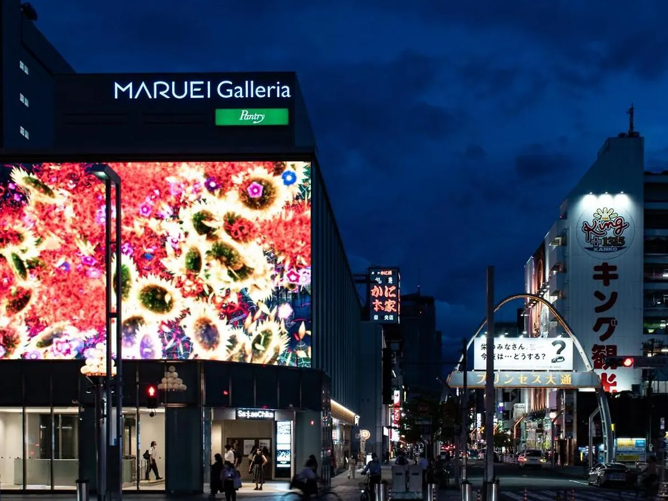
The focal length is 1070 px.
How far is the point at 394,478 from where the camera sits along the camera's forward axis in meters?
35.3

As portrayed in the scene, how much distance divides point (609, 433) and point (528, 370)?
6074 millimetres

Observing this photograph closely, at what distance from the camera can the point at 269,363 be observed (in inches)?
1801

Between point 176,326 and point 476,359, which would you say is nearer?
point 176,326

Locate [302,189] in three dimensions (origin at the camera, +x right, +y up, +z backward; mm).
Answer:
(-1363, 2629, -46178)

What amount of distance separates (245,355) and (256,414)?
101 inches

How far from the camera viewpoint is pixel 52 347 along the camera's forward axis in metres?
46.2

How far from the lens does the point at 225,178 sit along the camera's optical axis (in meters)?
46.2

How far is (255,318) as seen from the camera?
45.7 meters

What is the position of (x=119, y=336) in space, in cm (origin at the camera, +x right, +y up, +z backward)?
(-677, -271, -3406)

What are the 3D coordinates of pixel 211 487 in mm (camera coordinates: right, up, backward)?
(-4387, -8497, -38352)

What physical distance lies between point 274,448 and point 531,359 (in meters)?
22.1

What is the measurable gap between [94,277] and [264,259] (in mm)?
7365

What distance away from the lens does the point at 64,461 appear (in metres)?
42.7

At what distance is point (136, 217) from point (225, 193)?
12.8ft

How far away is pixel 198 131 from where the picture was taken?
5884cm

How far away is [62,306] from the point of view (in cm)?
4639

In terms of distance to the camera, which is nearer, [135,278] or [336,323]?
[135,278]

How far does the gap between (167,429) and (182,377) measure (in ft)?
6.95

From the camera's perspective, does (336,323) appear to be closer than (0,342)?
No

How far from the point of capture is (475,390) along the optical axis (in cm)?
7333
